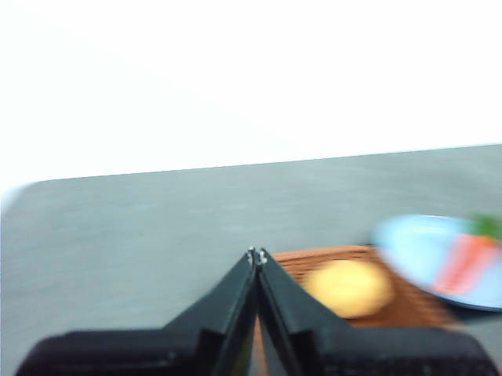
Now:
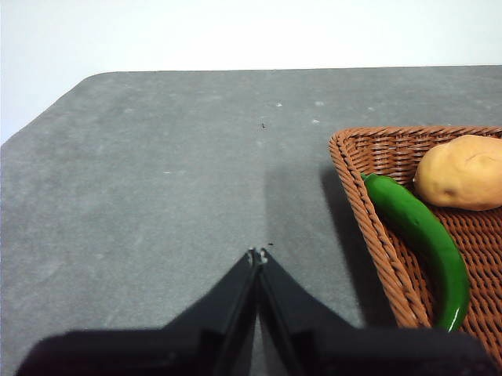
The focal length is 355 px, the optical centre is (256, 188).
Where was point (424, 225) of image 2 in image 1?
hidden
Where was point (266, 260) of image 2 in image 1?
on the gripper
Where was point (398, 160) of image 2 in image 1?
hidden
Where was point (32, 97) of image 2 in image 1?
out of view
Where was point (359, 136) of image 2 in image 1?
hidden
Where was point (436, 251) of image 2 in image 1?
hidden
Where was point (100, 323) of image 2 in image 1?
out of view
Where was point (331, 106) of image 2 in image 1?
[241, 212]
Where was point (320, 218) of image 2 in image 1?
hidden
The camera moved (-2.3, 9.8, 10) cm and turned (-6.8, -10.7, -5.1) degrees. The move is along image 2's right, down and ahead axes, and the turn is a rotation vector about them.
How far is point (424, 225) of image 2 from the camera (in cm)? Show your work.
In image 1: hidden, so can't triangulate
Estimated depth ≈ 26.1 cm
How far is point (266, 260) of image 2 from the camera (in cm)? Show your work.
In image 1: it moves with the camera, so can't triangulate
Estimated depth ≈ 11.9 cm
